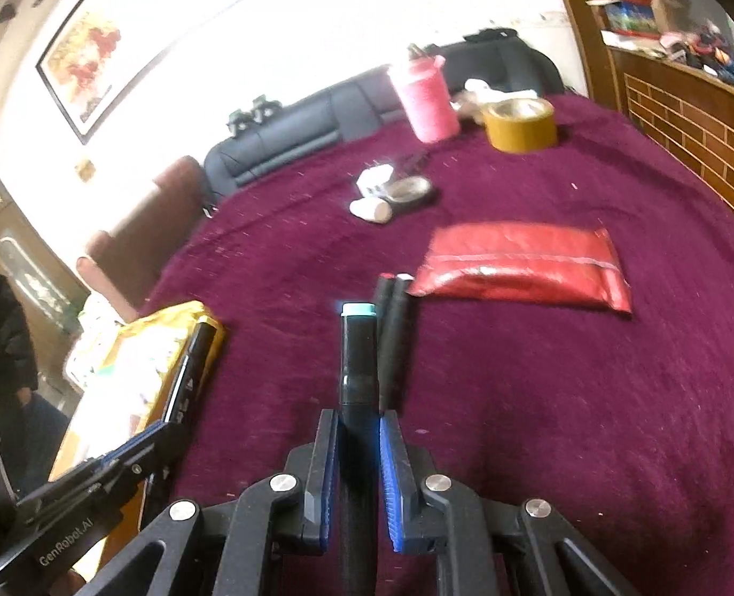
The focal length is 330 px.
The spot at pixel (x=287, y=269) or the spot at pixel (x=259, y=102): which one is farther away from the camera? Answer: the spot at pixel (x=259, y=102)
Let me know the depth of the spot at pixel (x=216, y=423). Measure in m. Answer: around 0.254 m
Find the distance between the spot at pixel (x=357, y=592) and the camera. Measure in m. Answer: around 0.084 m
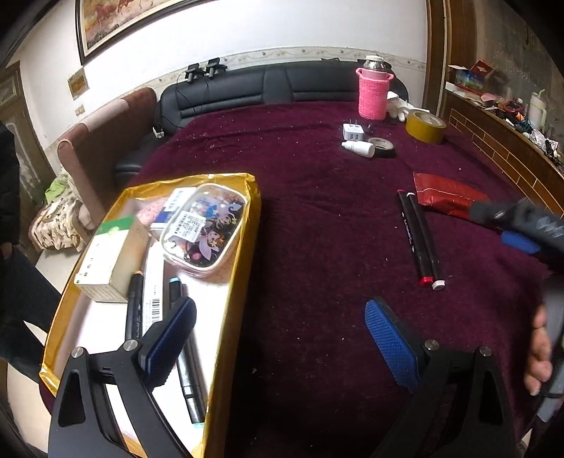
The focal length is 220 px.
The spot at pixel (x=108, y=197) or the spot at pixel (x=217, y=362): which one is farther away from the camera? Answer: the spot at pixel (x=108, y=197)
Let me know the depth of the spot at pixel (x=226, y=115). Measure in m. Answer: around 0.599 m
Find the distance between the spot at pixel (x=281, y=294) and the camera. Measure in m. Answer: around 0.200 m
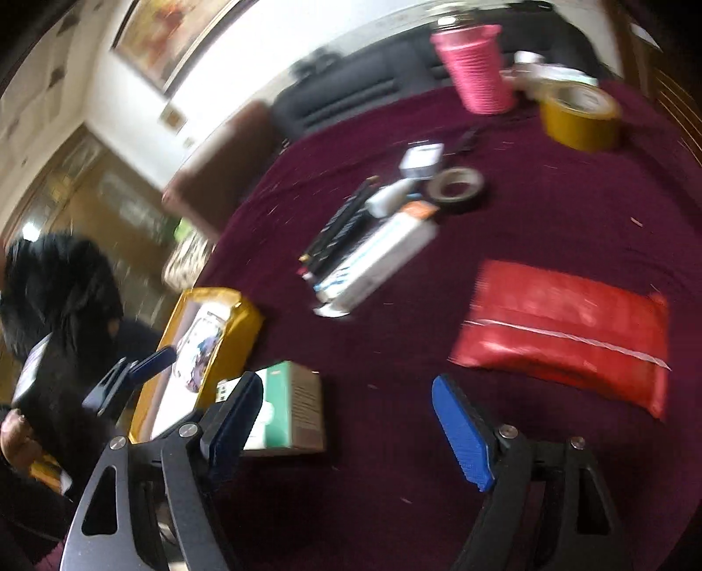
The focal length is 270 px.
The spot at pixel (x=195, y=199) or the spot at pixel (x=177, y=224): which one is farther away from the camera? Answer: the spot at pixel (x=177, y=224)
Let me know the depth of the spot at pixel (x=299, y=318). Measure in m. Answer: around 0.295 m
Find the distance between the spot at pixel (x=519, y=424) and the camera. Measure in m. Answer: around 0.135 m
